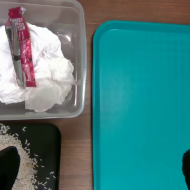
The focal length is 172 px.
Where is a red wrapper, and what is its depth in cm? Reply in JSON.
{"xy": [22, 45], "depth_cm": 27.2}
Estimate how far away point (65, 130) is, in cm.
36.1
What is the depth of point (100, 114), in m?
0.371
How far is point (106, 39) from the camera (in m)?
0.380
